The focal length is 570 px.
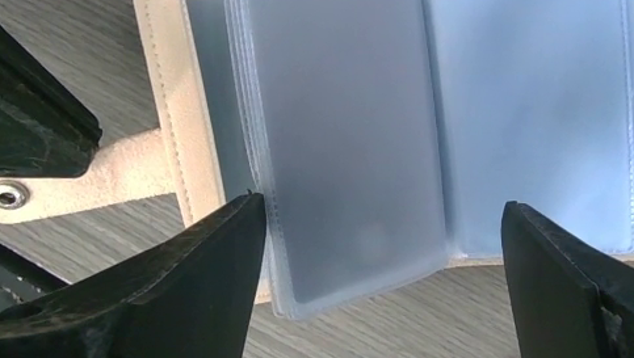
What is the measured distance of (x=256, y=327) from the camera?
22.1 centimetres

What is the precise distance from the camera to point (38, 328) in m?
0.070

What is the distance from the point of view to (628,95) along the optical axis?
0.155 metres

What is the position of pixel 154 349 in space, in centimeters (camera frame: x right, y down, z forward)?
(-2.4, 2.5, 8.8)

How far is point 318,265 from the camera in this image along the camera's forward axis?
155 mm

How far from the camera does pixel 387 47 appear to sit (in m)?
0.161

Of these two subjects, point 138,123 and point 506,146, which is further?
point 138,123

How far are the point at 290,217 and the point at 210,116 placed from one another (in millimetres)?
44

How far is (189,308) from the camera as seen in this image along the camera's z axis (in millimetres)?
102

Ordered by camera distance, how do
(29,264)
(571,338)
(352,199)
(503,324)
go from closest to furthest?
(571,338), (352,199), (503,324), (29,264)

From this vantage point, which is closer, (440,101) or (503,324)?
(440,101)

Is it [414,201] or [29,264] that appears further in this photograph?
[29,264]

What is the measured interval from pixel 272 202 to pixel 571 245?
2.95 inches

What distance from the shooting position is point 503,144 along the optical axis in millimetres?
168

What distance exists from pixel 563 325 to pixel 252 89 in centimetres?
8.9

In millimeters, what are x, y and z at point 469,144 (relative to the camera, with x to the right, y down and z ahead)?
(47, -11, 172)

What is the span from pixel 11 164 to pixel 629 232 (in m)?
0.175

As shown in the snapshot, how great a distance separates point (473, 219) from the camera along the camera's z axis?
0.582 feet

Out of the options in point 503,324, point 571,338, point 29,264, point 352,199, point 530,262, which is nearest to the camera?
point 571,338

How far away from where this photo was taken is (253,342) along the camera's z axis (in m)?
0.224

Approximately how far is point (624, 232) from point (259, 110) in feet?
0.378

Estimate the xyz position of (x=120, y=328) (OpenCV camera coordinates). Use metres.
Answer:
(-0.025, 0.019, 0.078)
